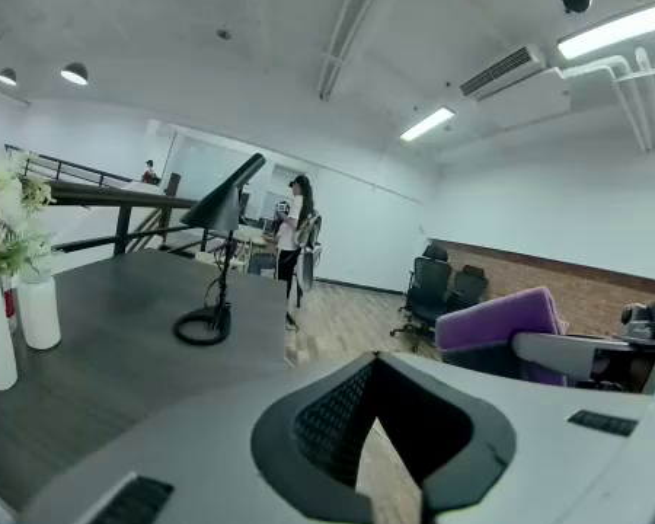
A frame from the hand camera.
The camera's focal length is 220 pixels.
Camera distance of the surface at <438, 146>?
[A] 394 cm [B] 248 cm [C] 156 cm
[A] 394 cm
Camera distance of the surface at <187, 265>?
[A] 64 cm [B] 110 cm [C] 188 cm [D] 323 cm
[B] 110 cm
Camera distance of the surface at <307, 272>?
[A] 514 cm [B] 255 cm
[B] 255 cm
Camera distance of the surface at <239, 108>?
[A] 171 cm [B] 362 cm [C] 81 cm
[B] 362 cm
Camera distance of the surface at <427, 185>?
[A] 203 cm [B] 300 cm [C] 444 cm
[C] 444 cm
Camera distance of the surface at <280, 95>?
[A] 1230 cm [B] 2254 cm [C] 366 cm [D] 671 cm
[C] 366 cm
